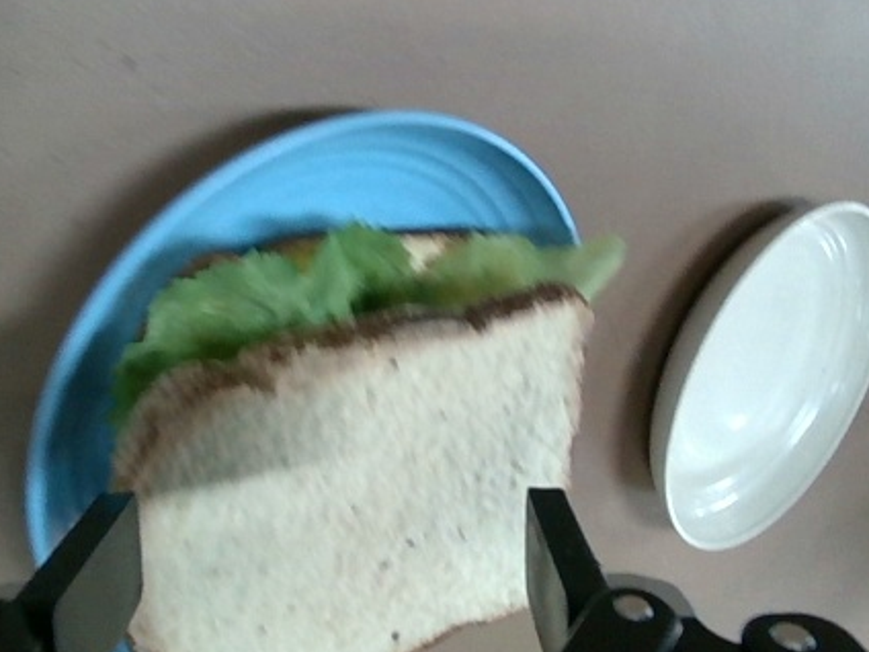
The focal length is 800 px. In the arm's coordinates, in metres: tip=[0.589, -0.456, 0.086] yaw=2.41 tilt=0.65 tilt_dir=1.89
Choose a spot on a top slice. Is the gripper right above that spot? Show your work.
Top slice: at (359, 480)
Spot straight below the gripper: (293, 470)
Gap right in the picture ≈ 0.016 m
Gap up in the picture ≈ -0.010 m
Picture right, in the arm's axes = (cos(yaw), sin(yaw)) = (cos(2.41), sin(2.41)) = (-0.744, 0.668)
Picture up, in the arm's axes = (-sin(yaw), cos(yaw)) = (-0.668, -0.744)
Move = gap right * picture right + gap up * picture up = 0.016 * (-0.744, 0.668) + (-0.010) * (-0.668, -0.744) = (-0.005, 0.018) m
New position = tip + move = (0.589, -0.456) + (-0.005, 0.018) = (0.584, -0.438) m
Length of the move = sqrt((-0.005)^2 + 0.018^2) = 0.019 m
Lined up (within 0.02 m)? 0.019 < 0.02, so yes
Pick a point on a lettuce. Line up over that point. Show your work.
Lettuce: at (339, 277)
Spot straight below the gripper: (293, 470)
Gap right in the picture ≈ 0.038 m
Gap up in the picture ≈ 0.021 m
Picture right, in the arm's axes = (cos(yaw), sin(yaw)) = (cos(2.41), sin(2.41)) = (-0.744, 0.668)
Picture up, in the arm's axes = (-sin(yaw), cos(yaw)) = (-0.668, -0.744)
Move = gap right * picture right + gap up * picture up = 0.038 * (-0.744, 0.668) + 0.021 * (-0.668, -0.744) = (-0.042, 0.010) m
New position = tip + move = (0.589, -0.456) + (-0.042, 0.010) = (0.547, -0.446) m
Length of the move = sqrt((-0.042)^2 + 0.010^2) = 0.043 m
Lined up to begin with (within 0.02 m)? 0.043 >= 0.02, so no
